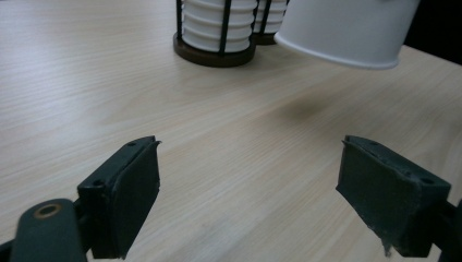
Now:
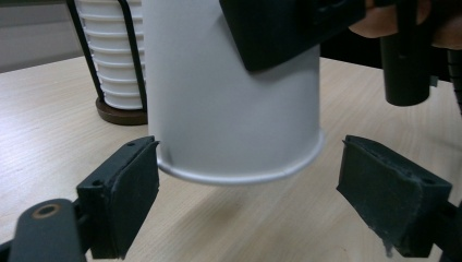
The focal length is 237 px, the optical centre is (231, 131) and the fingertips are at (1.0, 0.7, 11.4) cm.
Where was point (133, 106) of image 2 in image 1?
[211, 48]
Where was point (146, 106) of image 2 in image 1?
[223, 51]
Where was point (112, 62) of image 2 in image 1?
[202, 1]
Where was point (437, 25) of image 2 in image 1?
out of view
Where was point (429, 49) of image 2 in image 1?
out of view
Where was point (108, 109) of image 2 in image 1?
[185, 47]
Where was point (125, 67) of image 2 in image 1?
[214, 8]
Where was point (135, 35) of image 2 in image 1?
out of view
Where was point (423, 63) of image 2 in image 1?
out of view
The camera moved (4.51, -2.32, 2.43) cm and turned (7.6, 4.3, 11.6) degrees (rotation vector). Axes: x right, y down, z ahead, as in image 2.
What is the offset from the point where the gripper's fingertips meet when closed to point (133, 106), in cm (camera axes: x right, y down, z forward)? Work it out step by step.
Same point in image 1: (211, 48)
Lens distortion: small
Corrected for the turn = (211, 48) rotated by (-7.6, -4.3, -11.6) degrees = (181, 88)
Disparity in x = 181 − 133 = 48 px
Pixels from centre = 181 − 231 = -50 px
Depth = (focal length × move right − pixels from centre × move ahead) / disparity = (237 × 4.51 − (-50) × 2.43) / 48 = (1068.87 − (-121.5)) / 48 = 1190.37 / 48 = 24.8 cm
Right of the camera = (x − centre x) × depth / focal length = (133 − 231) × 24.8 / 237 = -10.3 cm
Down from the camera = (y − centre y) × depth / focal length = (106 − 131) × 24.8 / 237 = -2.6 cm
From the fingertips = (right, down, depth) − fingertips = (-10.3, -2.6, 24.8) − (1.0, 0.7, 11.4) = (-11.3, -3.3, 13.4) cm
Is that point where the fingertips would close? no
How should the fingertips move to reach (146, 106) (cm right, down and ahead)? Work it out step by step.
Same point in image 1: (223, 51)
Lens distortion: small
Corrected for the turn = (223, 51) rotated by (-7.6, -4.3, -11.6) degrees = (193, 89)
Disparity in x = 193 − 146 = 47 px
Pixels from centre = 193 − 231 = -38 px
Depth = (focal length × move right − pixels from centre × move ahead) / disparity = (237 × 4.51 − (-38) × 2.43) / 47 = (1068.87 − (-92.34)) / 47 = 1161.21 / 47 = 24.7 cm
Right of the camera = (x − centre x) × depth / focal length = (146 − 231) × 24.7 / 237 = -8.9 cm
Down from the camera = (y − centre y) × depth / focal length = (106 − 131) × 24.7 / 237 = -2.6 cm
From the fingertips = (right, down, depth) − fingertips = (-8.9, -2.6, 24.7) − (1.0, 0.7, 11.4) = (-9.9, -3.3, 13.3) cm
Is that point where the fingertips would close? no
